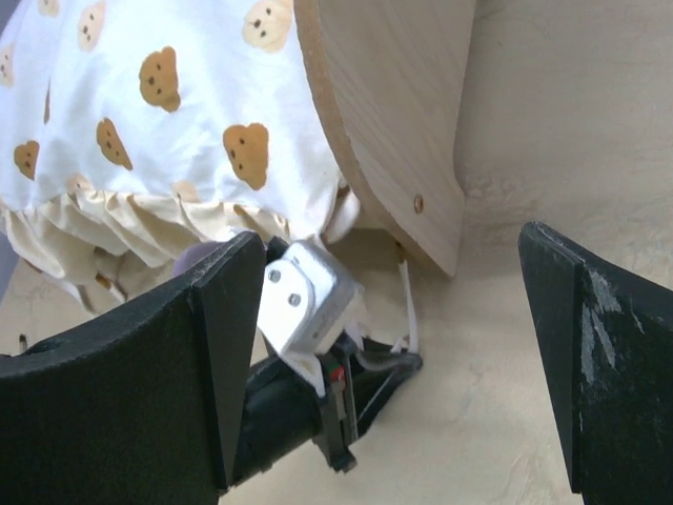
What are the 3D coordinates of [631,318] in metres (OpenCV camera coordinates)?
(0.051, 0.011, 0.073)

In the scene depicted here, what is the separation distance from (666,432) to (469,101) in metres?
0.391

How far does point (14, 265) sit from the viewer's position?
28.56 inches

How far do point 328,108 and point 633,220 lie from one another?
0.241m

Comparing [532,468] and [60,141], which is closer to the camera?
[532,468]

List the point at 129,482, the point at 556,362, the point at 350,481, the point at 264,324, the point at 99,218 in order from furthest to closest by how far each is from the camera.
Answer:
the point at 99,218 > the point at 350,481 > the point at 264,324 > the point at 556,362 > the point at 129,482

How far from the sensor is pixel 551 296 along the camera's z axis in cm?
10.7

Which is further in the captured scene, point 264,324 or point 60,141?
point 60,141

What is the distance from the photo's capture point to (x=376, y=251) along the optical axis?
40.7cm

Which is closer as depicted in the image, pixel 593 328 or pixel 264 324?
pixel 593 328

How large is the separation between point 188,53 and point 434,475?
1.074 feet

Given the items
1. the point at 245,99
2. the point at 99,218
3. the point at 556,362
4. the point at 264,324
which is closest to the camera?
the point at 556,362

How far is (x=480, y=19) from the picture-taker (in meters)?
0.437

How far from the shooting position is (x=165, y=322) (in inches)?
3.53

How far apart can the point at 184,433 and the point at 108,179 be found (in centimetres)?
33.4

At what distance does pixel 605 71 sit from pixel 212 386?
1.308 feet

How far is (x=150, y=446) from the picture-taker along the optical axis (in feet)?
0.273

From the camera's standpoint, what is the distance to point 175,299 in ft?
0.310

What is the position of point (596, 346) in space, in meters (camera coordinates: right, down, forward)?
(0.052, 0.019, 0.086)

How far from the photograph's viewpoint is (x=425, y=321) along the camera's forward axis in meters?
0.364

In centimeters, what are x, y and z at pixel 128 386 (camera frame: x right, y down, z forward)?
(-3.4, 2.2, 7.8)

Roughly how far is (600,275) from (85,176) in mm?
407

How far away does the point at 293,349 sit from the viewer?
222 millimetres
